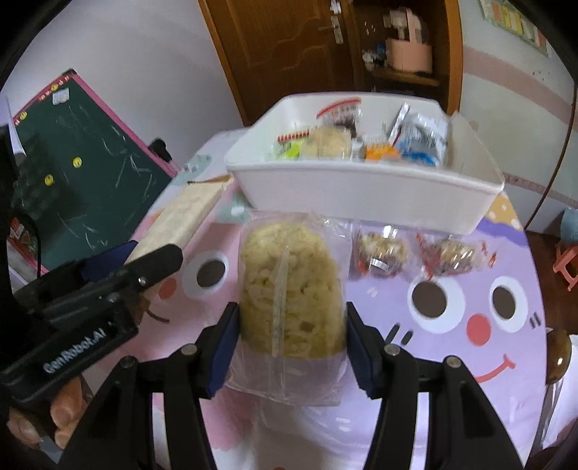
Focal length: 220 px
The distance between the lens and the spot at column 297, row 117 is 0.376 m.
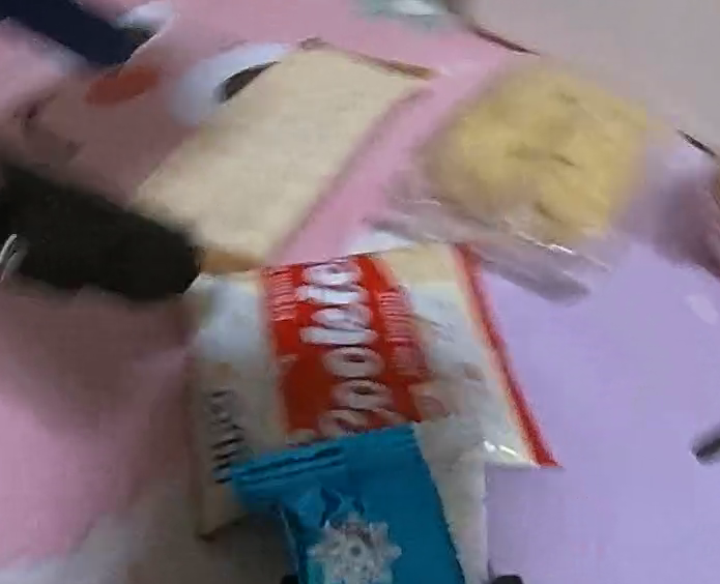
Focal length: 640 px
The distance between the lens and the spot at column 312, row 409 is 0.135 m.
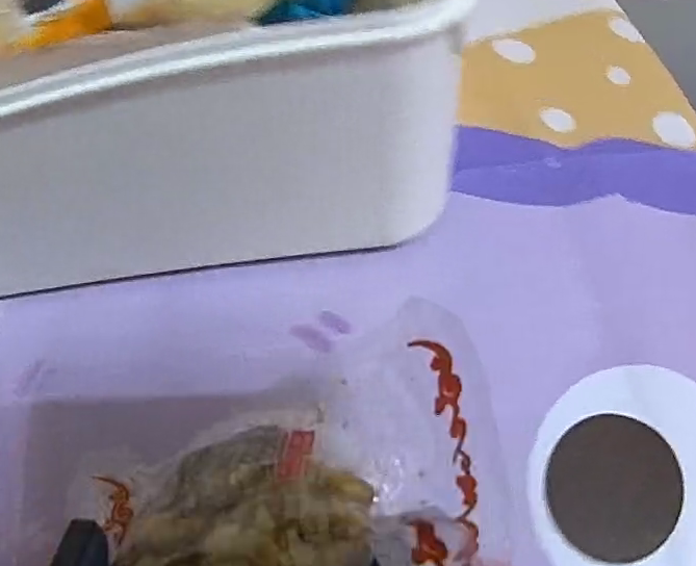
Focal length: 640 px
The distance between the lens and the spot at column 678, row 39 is 0.951 m.
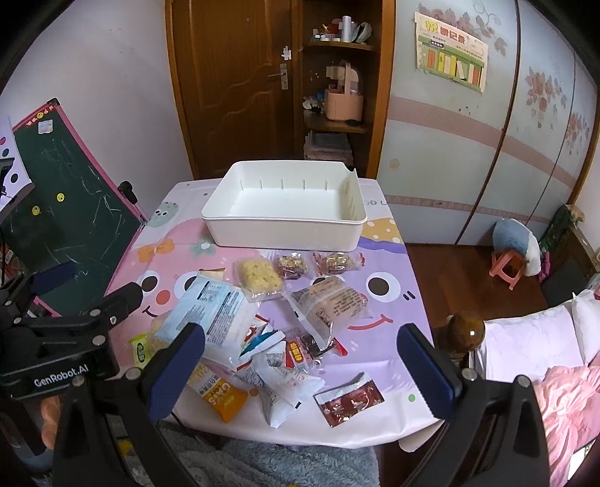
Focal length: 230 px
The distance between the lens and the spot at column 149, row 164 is 1.089 m.
